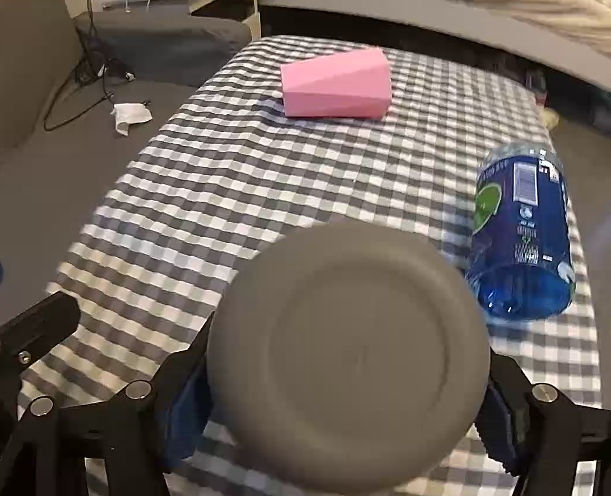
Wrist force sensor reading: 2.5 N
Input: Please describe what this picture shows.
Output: A black gripper holds a round grey object above a surface covered with a grey-and-white checked cloth, on which a pink faceted object and a blue bottle are lying.
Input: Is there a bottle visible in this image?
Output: Yes, a bottle is visible in the image.
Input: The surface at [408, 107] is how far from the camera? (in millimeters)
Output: 342
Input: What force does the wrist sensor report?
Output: The wrist sensor reports a force of 2.5 N.
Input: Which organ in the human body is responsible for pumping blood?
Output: The heart is responsible for pumping blood through the human body.
